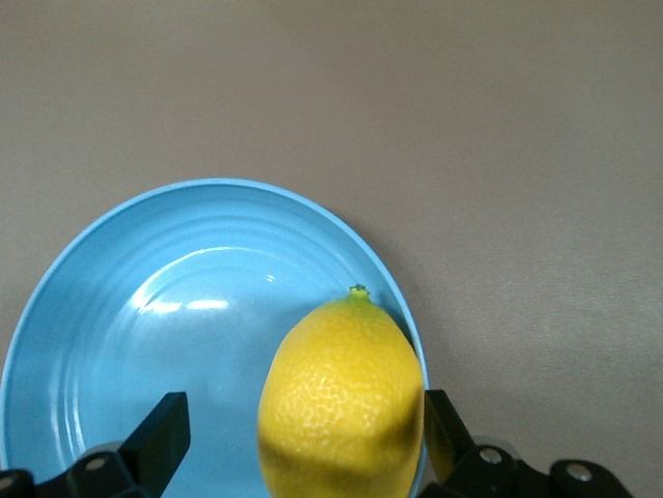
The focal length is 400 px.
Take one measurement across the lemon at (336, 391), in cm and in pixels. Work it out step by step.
Physical size ≈ 5.9 cm
Endpoints: (263, 391), (423, 391)
Size in pixels = 423 - 263 = 160 px
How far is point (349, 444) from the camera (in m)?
0.130
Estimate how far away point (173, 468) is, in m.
0.134
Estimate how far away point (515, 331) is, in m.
0.183
